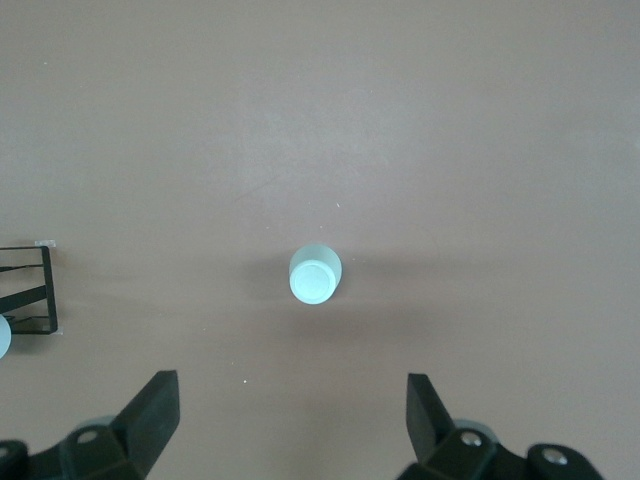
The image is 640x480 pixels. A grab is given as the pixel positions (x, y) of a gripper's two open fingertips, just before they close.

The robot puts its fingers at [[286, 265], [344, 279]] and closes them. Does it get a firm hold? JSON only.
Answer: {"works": true}

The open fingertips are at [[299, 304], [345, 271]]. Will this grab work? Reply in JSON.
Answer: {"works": true}

